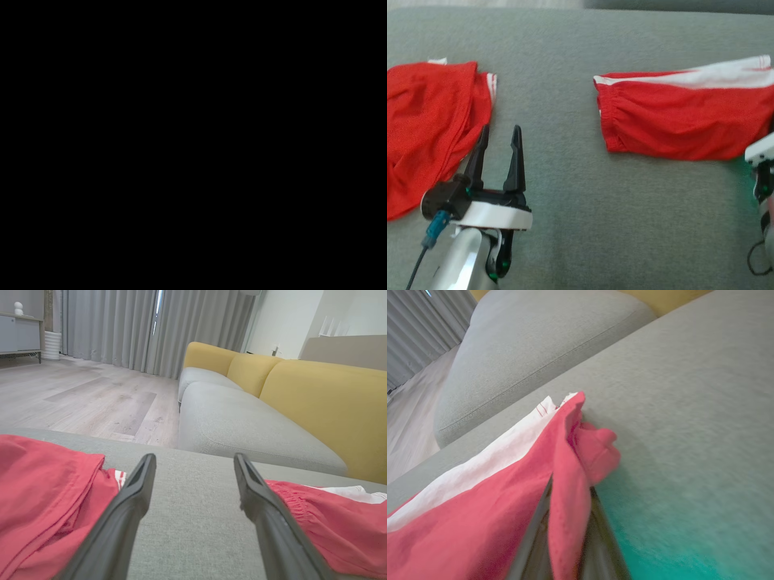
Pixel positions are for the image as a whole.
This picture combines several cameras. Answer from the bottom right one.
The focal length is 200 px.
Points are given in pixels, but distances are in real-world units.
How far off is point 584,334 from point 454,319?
3.218m

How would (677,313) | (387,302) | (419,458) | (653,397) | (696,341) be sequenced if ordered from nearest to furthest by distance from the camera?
1. (653,397)
2. (696,341)
3. (677,313)
4. (419,458)
5. (387,302)

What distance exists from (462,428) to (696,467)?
422 millimetres

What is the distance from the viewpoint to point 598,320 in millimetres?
401

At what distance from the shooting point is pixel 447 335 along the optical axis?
2.786 m

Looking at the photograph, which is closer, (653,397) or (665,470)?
(665,470)

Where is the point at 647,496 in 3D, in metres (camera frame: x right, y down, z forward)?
(0.037, 0.035, 0.111)

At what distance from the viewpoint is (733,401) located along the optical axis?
5.37 inches

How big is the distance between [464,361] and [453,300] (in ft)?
9.617

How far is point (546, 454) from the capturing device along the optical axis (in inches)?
4.96

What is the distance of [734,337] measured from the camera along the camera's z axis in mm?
185

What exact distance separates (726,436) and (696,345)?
0.381 ft

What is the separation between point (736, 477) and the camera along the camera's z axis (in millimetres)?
103

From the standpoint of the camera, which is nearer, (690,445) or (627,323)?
(690,445)

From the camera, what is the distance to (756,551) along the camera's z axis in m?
0.080

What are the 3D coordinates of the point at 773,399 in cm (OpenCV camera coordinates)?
(11.8, -2.2, 12.7)

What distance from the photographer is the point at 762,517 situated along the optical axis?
8.8 cm

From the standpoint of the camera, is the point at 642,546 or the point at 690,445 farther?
the point at 690,445

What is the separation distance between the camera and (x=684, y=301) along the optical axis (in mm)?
379

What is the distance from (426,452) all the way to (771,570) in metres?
1.413

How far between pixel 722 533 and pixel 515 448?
0.481 ft

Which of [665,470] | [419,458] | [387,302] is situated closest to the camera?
[665,470]

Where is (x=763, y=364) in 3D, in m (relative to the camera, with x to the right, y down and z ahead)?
(0.131, -0.050, 0.150)
